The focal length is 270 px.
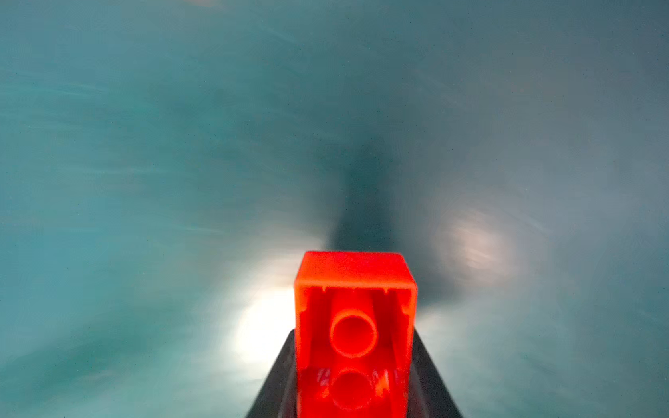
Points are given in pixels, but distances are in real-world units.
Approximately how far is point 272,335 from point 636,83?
165 mm

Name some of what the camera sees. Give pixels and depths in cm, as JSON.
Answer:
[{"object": "red brick", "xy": [354, 319], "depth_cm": 7.6}]

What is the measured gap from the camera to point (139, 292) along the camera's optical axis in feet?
0.43

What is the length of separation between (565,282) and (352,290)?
8.8 centimetres

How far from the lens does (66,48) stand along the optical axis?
0.11m

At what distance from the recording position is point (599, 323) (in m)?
0.10

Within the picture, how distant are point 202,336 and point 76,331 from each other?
0.07m

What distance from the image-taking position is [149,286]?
0.427ft

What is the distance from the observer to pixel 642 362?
4.19 inches

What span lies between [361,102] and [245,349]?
11.7 cm

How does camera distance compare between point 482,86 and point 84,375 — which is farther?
point 84,375

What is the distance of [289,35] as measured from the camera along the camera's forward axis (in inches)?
3.77

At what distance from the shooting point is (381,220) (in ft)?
0.36

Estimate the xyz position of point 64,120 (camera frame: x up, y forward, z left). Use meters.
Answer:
(0.036, 0.115, 0.116)

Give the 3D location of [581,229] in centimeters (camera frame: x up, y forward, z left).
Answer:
(-0.7, 9.9, -9.2)

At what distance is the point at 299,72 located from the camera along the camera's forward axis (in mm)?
98

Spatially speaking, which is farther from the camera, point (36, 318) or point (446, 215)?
point (36, 318)

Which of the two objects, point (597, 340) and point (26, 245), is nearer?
point (597, 340)
